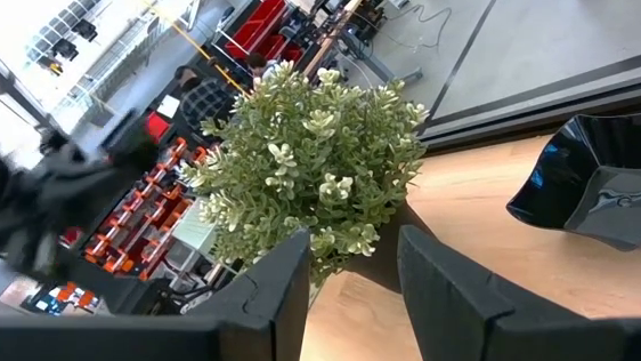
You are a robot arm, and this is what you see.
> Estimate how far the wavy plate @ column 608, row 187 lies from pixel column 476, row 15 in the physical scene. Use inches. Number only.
117.3
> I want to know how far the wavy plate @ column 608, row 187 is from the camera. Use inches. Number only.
9.9
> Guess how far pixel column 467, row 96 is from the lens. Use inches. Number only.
86.8
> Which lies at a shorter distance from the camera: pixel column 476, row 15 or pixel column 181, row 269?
pixel column 181, row 269
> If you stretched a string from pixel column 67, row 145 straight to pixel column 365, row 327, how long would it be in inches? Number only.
14.6
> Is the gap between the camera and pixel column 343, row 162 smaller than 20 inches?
Yes.
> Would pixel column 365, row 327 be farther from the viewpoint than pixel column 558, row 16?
No.
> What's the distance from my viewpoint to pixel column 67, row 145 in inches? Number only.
15.7
